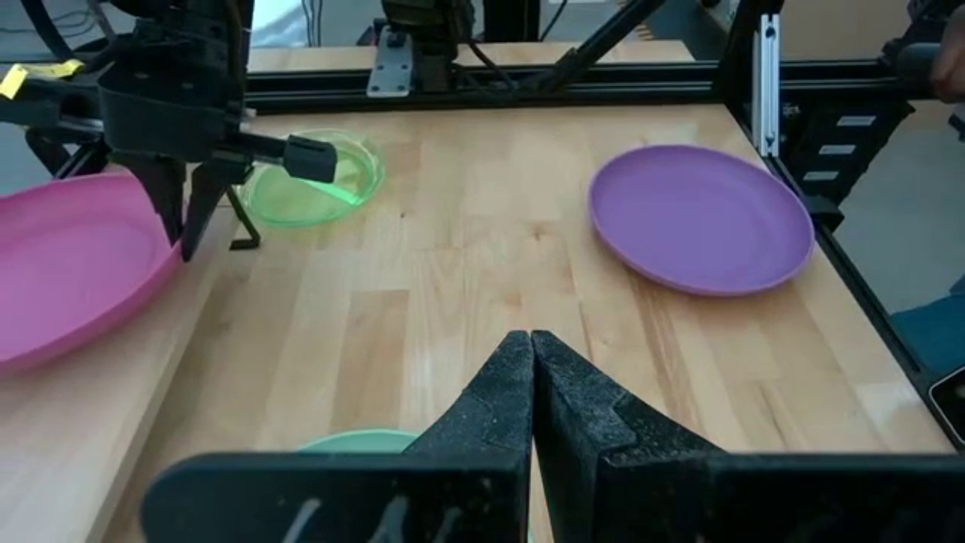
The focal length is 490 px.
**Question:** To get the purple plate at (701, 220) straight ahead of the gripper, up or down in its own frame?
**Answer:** down

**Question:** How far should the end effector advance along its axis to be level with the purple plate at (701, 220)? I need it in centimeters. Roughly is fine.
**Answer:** 35

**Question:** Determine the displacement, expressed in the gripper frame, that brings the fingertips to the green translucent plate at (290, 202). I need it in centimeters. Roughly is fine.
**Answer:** left: 21, down: 4, forward: 38

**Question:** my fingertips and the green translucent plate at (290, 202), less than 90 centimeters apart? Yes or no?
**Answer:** yes

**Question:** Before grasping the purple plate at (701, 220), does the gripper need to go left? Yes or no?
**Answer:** no

